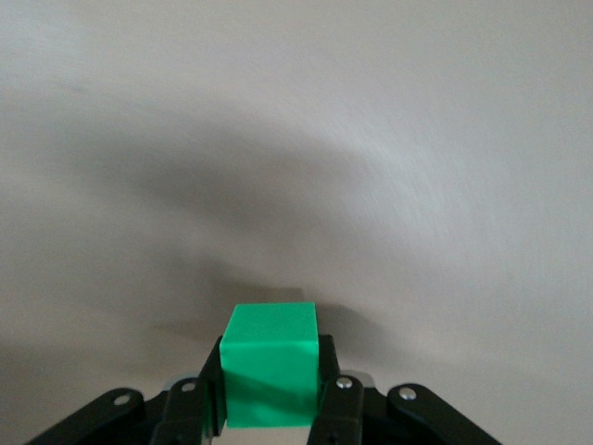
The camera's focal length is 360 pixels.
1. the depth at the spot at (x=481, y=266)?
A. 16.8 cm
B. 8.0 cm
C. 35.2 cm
A
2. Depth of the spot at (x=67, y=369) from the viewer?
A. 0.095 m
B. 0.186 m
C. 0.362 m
B
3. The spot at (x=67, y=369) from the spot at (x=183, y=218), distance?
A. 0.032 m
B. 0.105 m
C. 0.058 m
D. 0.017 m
B
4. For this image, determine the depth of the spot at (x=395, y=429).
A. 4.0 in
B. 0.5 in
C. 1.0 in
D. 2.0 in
A
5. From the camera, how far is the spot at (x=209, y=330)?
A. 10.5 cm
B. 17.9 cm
B
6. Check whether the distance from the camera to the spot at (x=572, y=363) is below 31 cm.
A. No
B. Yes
B
